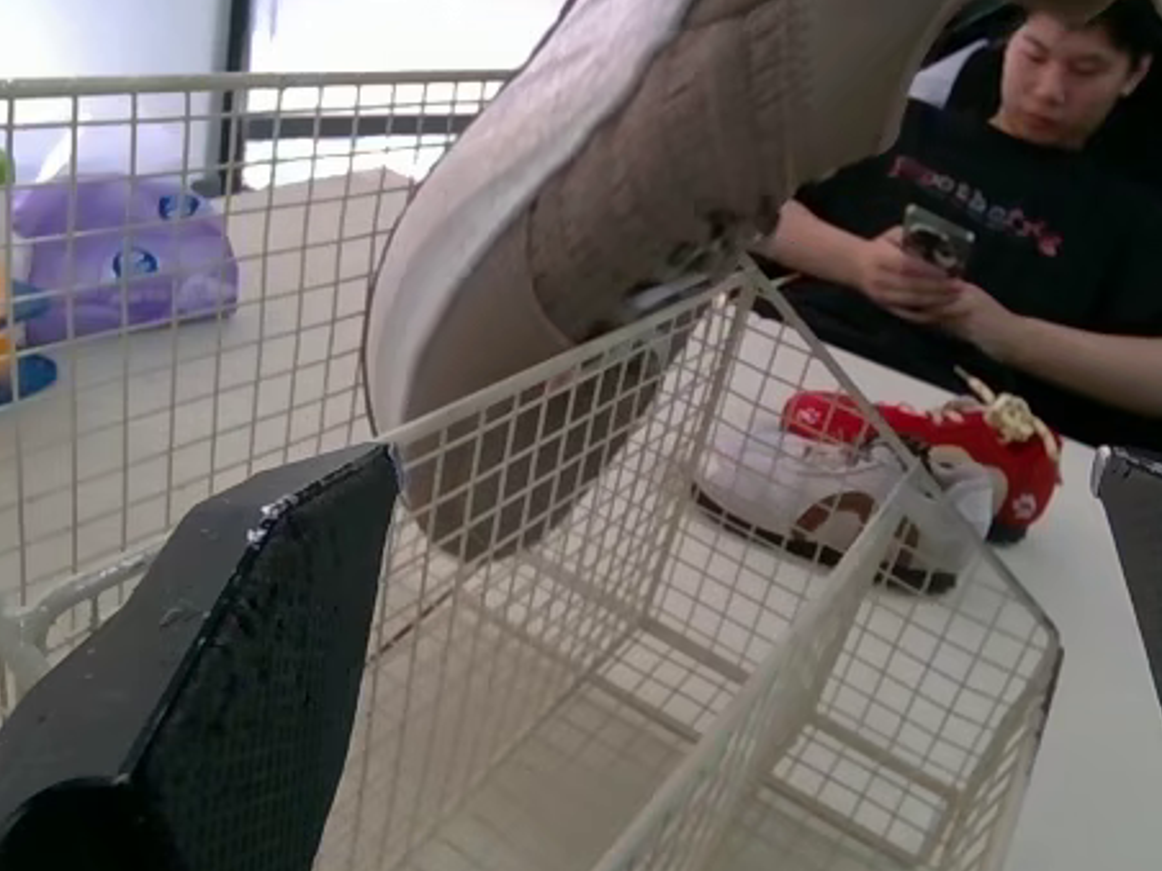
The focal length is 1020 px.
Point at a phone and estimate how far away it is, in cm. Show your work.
Location: (939, 242)
Endpoints: (904, 225), (969, 256)
Span in the image = √((969 − 904)² + (256 − 225)²) = 72 px
Physical span ≈ 7.2 cm
Depth = focal length × physical span ÷ span in the image = 1020 × 7.2 ÷ 72 = 102.0 cm
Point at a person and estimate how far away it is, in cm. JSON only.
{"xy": [1039, 222], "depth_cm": 119.5}
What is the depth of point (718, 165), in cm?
23.0
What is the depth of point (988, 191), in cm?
122.2
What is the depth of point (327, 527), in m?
0.082
